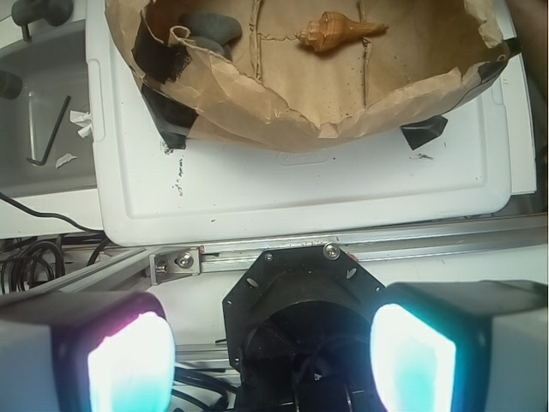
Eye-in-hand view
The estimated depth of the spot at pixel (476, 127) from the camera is 26.8 cm.
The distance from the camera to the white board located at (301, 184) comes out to 26.8 cm.
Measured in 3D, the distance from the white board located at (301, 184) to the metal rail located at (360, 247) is 8.2 cm.
